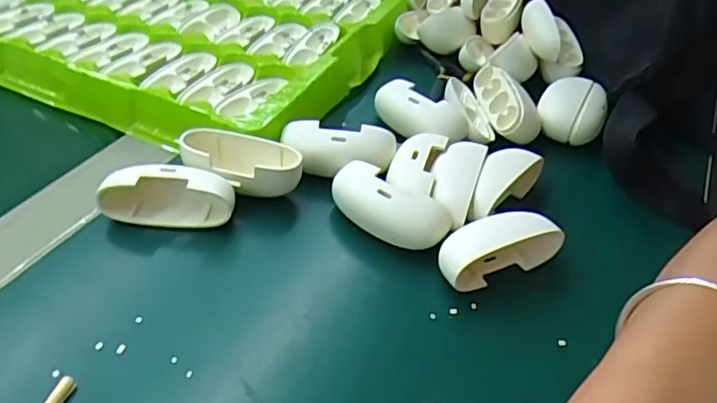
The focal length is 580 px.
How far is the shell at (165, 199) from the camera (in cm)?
30.9
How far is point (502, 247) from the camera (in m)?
0.29
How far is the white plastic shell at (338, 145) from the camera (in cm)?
34.5
